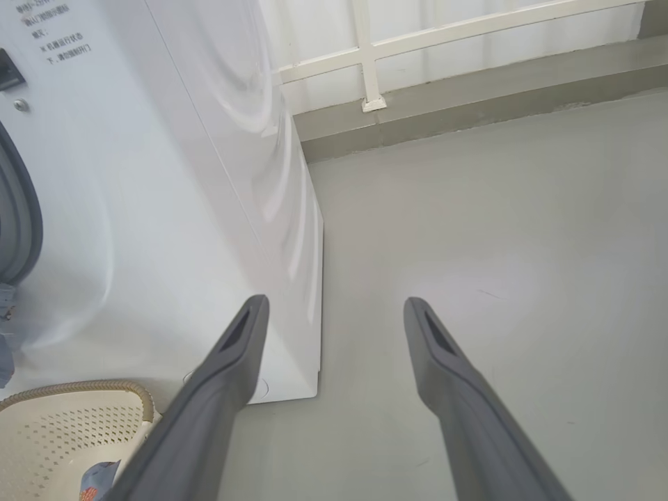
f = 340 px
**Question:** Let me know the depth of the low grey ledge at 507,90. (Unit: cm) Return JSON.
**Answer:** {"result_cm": 94.3}

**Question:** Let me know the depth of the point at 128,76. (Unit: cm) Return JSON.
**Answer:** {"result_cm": 19.8}

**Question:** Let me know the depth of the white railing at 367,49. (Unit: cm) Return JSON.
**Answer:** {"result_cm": 94.7}

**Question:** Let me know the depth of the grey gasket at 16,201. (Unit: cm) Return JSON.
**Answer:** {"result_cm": 26.9}

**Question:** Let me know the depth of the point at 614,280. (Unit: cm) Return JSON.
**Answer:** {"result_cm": 50.7}

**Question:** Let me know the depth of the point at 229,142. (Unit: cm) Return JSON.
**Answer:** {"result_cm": 30.8}

